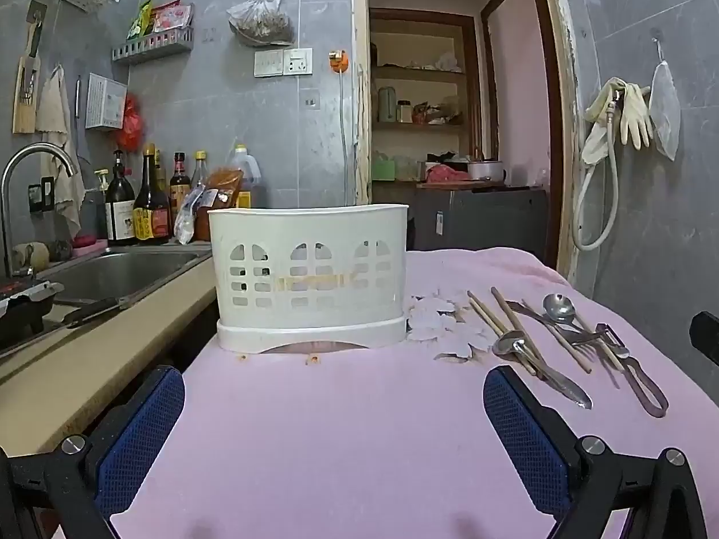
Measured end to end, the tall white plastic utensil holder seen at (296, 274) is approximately one hundred seventy-six millimetres.
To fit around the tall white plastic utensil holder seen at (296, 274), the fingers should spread one hundred sixteen millimetres.
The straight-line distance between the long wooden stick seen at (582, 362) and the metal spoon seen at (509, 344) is seventy-eight millimetres.
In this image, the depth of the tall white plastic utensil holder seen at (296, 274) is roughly three hundred one millimetres.
